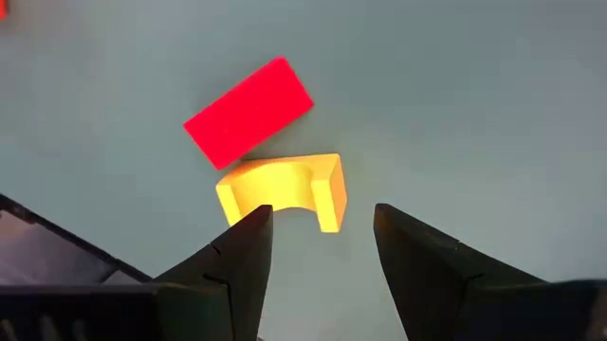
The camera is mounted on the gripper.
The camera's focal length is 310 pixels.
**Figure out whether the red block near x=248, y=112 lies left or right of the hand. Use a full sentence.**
With the gripper as reference, the red block near x=248, y=112 sits to the left.

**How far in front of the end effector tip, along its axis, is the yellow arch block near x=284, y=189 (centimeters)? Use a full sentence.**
The axial distance from the jaws to the yellow arch block near x=284, y=189 is 5.2 centimeters.

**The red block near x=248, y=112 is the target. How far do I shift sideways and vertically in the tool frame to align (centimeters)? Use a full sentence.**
The alignment correction needed for the red block near x=248, y=112 in the end effector's frame is 3.6 centimeters left and 2.9 centimeters up.

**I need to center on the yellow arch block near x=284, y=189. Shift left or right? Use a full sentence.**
Relative to the gripper, the yellow arch block near x=284, y=189 is on the left.

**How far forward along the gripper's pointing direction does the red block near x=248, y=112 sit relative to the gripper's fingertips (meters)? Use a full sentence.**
Projected onto the approach axis, the distance from the fingertips to the red block near x=248, y=112 comes to 0.054 meters.

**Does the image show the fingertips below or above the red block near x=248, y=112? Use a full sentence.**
In the image, the fingertips are below the red block near x=248, y=112.

